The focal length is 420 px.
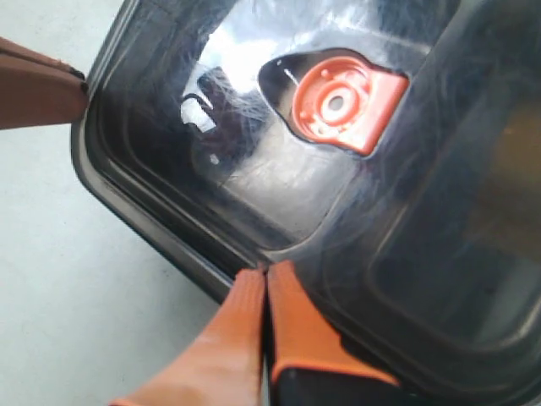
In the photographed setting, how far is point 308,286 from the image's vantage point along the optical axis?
192 mm

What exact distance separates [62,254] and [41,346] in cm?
5.4

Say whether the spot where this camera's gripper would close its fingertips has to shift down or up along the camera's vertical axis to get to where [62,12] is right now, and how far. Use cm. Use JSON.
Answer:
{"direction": "up", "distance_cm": 17.8}

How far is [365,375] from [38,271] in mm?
255

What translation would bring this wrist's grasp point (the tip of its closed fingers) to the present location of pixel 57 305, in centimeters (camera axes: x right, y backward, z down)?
(-12.6, -13.0, 3.9)

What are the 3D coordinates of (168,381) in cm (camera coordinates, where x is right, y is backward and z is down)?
(-1.6, -6.5, 3.0)

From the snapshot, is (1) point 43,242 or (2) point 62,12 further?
(2) point 62,12

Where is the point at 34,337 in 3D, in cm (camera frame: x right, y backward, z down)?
(-13.9, -24.9, 8.9)

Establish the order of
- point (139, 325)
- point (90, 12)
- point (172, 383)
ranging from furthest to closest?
point (90, 12)
point (139, 325)
point (172, 383)

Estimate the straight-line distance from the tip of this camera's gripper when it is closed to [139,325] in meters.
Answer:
0.134

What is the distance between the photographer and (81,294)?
247mm

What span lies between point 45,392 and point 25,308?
53mm

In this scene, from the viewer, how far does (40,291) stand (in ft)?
0.848

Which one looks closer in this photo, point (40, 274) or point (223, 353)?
point (223, 353)

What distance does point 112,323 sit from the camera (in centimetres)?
23.3

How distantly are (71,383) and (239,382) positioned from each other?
0.690 feet

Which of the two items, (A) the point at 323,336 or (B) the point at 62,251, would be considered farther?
(B) the point at 62,251

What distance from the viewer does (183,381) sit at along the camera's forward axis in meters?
0.065

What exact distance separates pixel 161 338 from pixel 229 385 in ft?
0.556

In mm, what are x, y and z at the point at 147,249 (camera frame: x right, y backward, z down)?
(-70, -240, 36)

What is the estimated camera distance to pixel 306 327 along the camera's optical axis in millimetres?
84

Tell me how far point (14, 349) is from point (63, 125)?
15.0 cm

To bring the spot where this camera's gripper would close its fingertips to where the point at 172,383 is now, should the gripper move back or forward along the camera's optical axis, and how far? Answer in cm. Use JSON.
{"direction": "back", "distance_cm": 5.6}

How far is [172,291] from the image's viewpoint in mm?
226

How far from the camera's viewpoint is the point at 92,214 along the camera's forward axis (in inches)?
10.38

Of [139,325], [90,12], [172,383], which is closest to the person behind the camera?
[172,383]

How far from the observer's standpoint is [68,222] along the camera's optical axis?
268mm
